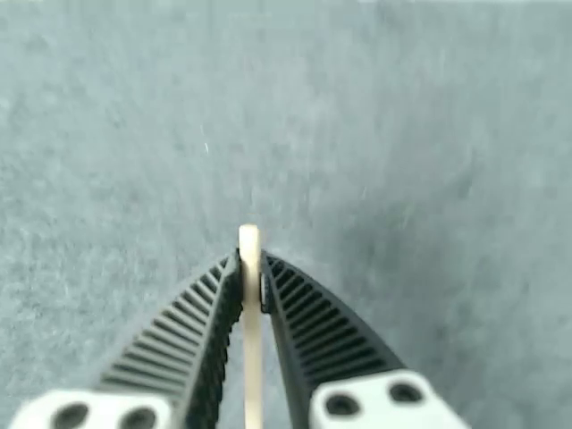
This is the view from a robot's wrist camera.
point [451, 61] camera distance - 292mm.
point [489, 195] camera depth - 252mm.
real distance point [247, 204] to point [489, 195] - 151mm.
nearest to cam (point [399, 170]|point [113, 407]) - Point [113, 407].
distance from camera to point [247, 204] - 265mm.
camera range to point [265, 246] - 255mm.
